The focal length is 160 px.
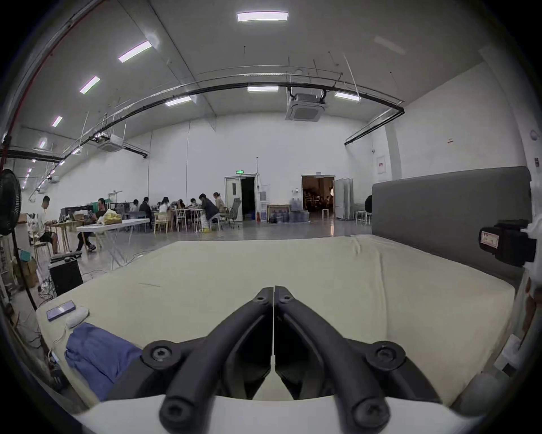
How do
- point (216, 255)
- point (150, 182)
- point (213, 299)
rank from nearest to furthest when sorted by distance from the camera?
point (213, 299), point (216, 255), point (150, 182)

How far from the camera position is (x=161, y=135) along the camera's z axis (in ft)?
21.291

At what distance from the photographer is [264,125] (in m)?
6.725

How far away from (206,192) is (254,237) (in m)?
4.129

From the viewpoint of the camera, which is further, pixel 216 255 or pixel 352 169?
pixel 352 169

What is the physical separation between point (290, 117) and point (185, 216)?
449.3 cm

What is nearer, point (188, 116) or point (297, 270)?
point (297, 270)

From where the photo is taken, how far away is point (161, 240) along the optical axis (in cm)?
353.4

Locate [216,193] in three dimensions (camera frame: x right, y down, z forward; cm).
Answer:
(-201.8, -88.0, 565.5)

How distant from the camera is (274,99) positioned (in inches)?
219.33

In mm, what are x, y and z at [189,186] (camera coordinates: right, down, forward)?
(-3807, -1450, 6825)

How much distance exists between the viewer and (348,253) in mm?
936

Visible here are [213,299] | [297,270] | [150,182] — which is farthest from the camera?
[150,182]

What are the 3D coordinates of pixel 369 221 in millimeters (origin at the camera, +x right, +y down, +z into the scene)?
(3709, 164, 5339)

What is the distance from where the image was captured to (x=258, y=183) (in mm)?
6945

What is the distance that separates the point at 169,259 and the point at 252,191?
6491 mm

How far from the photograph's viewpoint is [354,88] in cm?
395.2

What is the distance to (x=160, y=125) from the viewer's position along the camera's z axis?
20.044 ft

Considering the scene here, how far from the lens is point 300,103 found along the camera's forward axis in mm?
3276

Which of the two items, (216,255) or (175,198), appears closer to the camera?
(216,255)

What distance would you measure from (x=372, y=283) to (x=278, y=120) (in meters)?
7.869

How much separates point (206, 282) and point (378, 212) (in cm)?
147.8

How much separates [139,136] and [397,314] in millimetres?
11174
